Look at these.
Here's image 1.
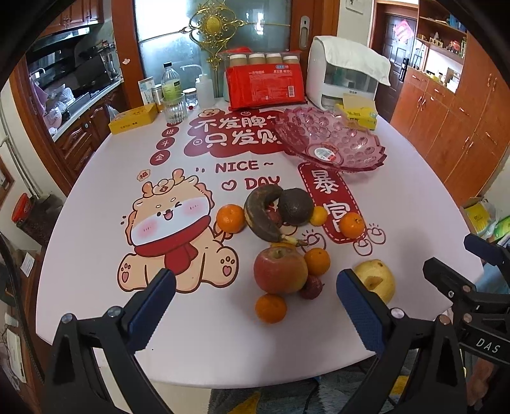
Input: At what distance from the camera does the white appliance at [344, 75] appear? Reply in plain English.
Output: It's about 19.6 in away.
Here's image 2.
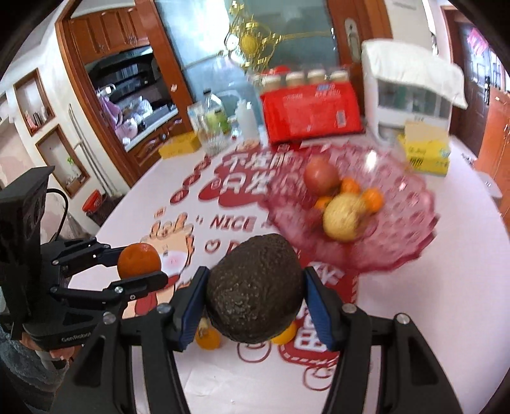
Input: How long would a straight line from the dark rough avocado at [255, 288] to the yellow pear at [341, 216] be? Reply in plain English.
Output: Estimated: 7.5 in.
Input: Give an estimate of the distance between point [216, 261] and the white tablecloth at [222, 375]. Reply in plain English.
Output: Just about 7.3 in.
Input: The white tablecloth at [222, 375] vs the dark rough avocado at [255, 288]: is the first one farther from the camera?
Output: yes
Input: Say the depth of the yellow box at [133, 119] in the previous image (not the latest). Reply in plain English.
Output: Roughly 21.4 in from the viewpoint.
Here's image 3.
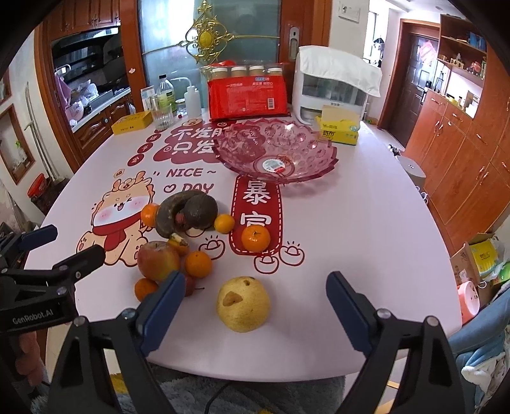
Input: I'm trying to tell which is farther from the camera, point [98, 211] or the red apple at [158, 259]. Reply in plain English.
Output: Looks like point [98, 211].
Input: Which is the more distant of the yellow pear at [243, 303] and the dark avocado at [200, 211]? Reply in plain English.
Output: The dark avocado is more distant.
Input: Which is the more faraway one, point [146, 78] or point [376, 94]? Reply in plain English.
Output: Point [146, 78].
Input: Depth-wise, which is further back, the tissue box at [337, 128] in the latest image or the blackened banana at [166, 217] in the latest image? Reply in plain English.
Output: Farther: the tissue box
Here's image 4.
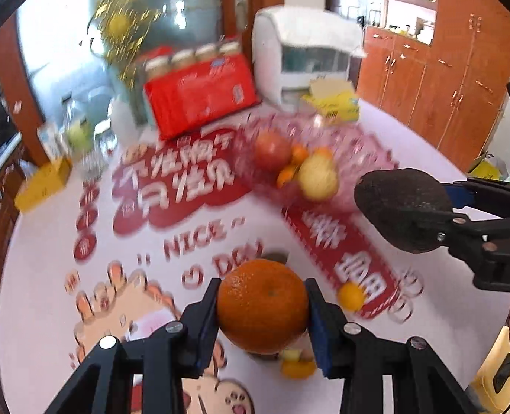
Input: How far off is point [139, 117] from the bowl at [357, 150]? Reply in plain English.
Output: Around 23.8 in, point to point.
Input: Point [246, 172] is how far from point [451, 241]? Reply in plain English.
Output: They're about 11.0 in apart.
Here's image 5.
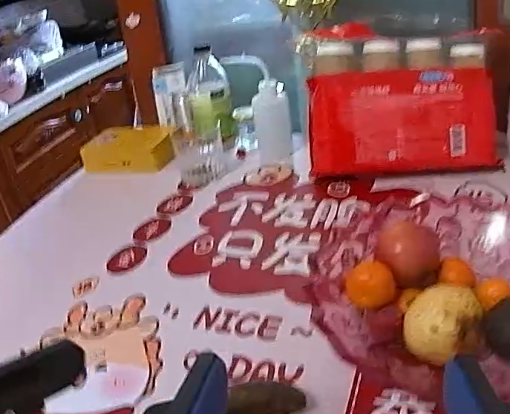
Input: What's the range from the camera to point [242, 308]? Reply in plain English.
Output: The camera is 18.6 in from point [242, 308].
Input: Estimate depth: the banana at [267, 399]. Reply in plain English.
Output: It's 13.4 in away.
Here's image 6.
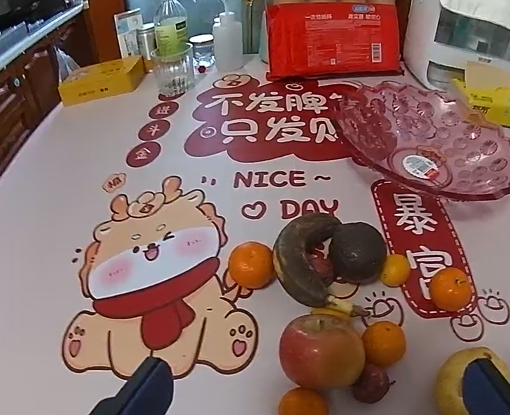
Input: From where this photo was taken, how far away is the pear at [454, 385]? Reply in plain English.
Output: Looks like 8.6 in.
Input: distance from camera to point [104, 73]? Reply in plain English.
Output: That's 27.2 in.
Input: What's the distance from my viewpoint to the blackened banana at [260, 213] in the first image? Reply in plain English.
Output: I'd say 11.1 in.
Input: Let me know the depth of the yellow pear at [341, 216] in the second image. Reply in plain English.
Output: Depth: 9.4 in.
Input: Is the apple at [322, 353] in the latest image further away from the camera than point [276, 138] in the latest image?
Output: no
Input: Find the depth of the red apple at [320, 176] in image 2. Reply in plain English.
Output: 11.6 in, roughly.
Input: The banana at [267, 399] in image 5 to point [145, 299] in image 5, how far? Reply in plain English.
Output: Close to 8.8 in.
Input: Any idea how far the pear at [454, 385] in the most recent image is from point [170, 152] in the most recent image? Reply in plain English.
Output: 18.6 in
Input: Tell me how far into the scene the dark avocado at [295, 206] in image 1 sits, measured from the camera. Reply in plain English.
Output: About 11.2 in.
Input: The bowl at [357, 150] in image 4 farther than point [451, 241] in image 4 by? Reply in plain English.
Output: Depth difference is 12.1 in.
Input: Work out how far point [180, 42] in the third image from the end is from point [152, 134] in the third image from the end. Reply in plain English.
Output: ~11.6 in
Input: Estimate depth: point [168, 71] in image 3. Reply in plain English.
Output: Roughly 24.2 in from the viewpoint.
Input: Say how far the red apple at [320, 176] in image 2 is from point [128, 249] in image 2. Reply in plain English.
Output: I'd say 11.0 in.
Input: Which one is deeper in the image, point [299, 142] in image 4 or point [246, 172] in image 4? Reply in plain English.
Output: Point [299, 142] in image 4 sits farther back.
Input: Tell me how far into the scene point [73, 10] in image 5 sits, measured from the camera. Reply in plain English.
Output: Point [73, 10] in image 5 sits about 89.7 in away.
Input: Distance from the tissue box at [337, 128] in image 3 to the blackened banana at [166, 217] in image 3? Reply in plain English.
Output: Roughly 21.0 in in a straight line.
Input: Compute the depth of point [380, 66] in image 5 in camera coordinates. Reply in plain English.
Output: 24.3 in from the camera.
